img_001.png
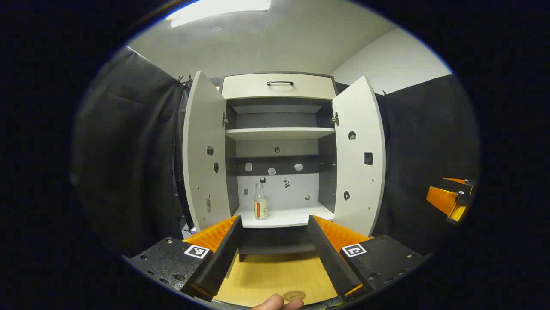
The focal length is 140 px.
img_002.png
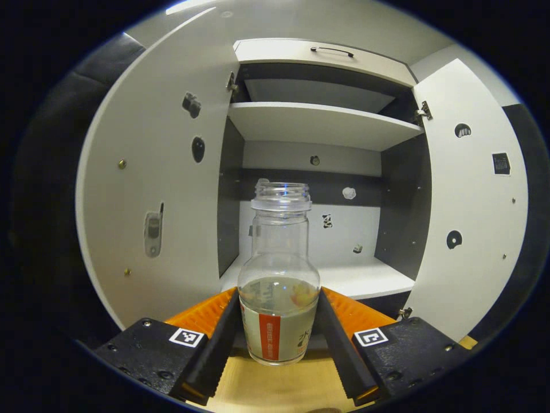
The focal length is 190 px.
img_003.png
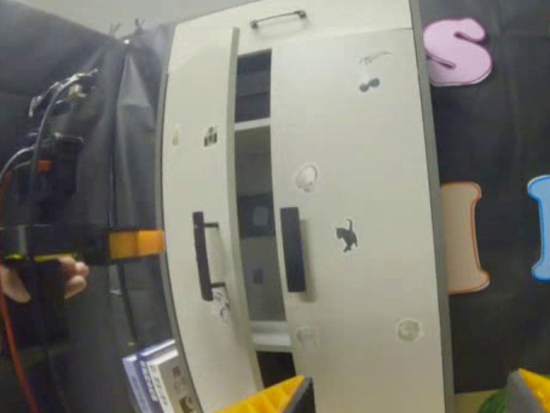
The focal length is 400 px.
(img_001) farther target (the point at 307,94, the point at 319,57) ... the point at 319,57
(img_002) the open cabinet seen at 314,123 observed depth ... 41.1 centimeters
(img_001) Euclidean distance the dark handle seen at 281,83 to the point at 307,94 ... 12.7 centimeters
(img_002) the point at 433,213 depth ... 28.9 centimeters
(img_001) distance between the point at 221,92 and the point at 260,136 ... 31.2 centimeters
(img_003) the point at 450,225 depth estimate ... 88.7 centimeters
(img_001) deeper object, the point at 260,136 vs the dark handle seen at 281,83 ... the point at 260,136
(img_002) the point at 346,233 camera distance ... 58.0 centimeters
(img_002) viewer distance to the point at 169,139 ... 15.6 centimeters
